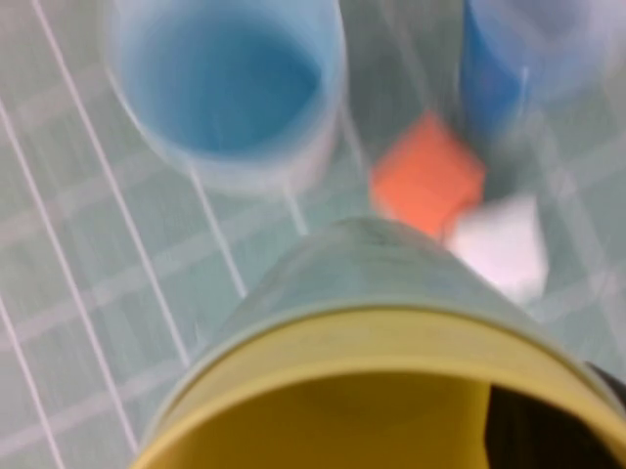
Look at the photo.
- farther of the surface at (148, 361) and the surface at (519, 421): the surface at (148, 361)
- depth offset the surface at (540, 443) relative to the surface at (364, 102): -22 cm
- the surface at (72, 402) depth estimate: 31 cm
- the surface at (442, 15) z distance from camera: 30 cm
